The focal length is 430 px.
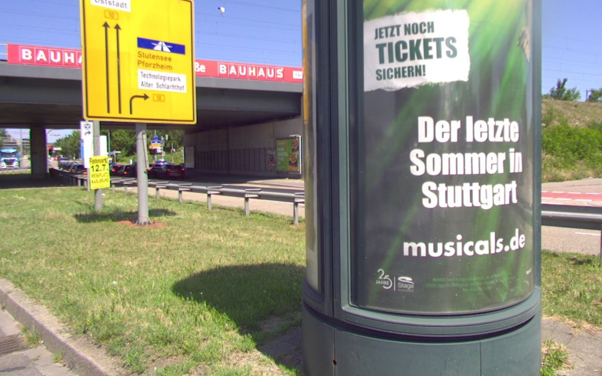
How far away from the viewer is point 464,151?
2.11m

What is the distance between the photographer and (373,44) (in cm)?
212

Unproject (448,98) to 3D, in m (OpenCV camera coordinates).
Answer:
(0.72, -0.42, 2.05)

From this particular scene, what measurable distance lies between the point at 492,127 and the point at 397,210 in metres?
6.10

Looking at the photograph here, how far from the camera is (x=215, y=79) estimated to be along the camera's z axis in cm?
2801

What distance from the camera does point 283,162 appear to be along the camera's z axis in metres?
34.2

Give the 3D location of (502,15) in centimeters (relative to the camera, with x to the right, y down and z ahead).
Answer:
(102, -85, 208)

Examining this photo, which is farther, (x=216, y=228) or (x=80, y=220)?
(x=80, y=220)

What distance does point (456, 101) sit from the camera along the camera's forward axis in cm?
209

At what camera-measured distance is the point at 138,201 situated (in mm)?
16119

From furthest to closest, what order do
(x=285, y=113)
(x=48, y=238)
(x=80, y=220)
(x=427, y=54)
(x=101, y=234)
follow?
(x=285, y=113), (x=80, y=220), (x=101, y=234), (x=48, y=238), (x=427, y=54)

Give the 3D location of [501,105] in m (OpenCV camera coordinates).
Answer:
(1.00, -0.40, 2.08)

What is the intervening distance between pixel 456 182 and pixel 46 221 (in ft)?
36.8

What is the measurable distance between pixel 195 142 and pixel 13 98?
88.1ft

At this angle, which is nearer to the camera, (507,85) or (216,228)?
(507,85)

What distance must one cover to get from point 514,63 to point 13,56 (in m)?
28.0

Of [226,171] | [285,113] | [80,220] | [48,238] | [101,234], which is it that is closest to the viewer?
[48,238]

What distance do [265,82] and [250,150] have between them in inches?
409

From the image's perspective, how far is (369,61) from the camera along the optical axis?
6.92 feet

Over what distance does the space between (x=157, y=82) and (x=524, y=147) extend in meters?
9.61

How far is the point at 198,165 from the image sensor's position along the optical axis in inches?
2044

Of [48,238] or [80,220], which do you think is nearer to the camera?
[48,238]

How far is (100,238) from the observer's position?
819cm
